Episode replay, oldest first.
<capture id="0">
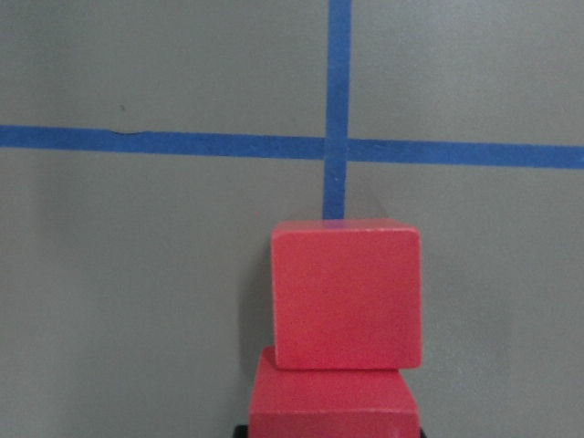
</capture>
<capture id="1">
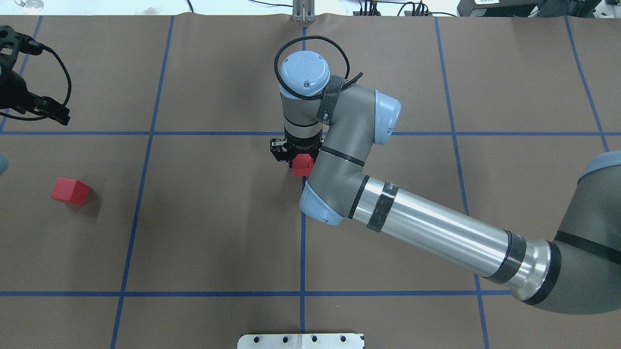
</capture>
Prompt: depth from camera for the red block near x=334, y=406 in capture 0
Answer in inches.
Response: It's about 5.1 inches away.

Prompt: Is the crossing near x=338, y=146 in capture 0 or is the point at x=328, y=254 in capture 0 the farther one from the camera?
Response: The crossing near x=338, y=146 in capture 0 is the farther one.

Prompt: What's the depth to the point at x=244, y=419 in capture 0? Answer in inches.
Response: Its depth is about 7.9 inches.

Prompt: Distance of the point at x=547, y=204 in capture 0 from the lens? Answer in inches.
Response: The depth is 7.4 inches.

